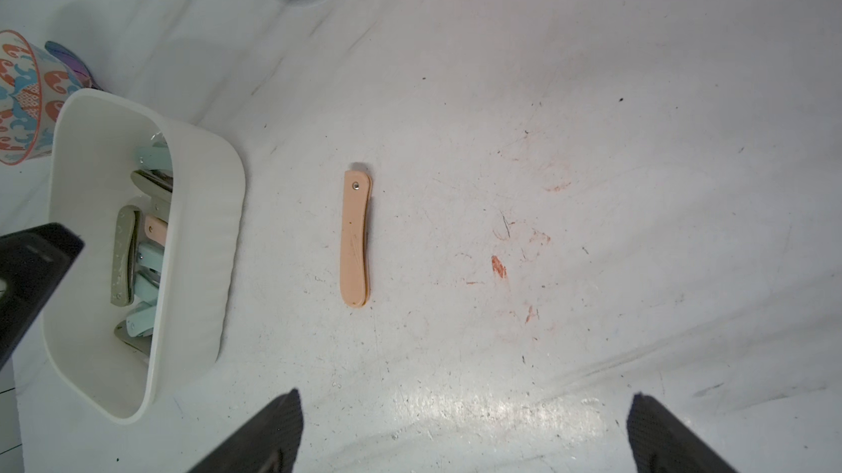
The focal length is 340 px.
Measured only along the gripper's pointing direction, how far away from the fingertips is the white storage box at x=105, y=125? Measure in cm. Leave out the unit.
24.4
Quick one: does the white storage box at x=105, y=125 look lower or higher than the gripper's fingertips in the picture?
higher
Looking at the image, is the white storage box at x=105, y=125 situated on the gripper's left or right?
left
